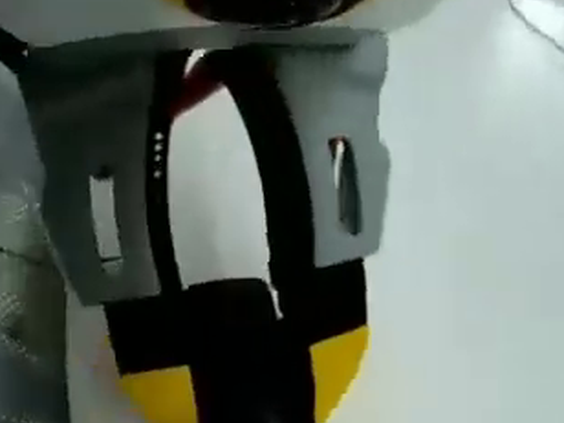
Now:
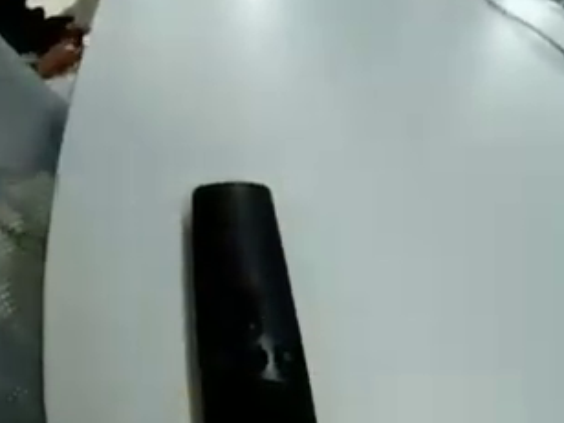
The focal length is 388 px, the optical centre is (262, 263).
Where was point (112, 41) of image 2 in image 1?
hidden
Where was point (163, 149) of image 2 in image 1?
[194, 218]
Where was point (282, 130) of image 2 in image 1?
hidden
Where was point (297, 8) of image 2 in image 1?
hidden
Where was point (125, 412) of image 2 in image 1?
out of view
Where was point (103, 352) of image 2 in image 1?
out of view
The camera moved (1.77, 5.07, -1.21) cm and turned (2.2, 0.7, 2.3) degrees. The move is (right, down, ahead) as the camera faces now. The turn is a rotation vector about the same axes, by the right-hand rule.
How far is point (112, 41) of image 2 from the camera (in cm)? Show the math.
Same point in image 1: hidden, so can't triangulate
Depth by eye ~ 29.4 cm
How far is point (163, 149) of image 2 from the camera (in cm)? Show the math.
Same point in image 1: (194, 218)
Lens distortion: too large to triangulate
Depth by eye ~ 20.8 cm
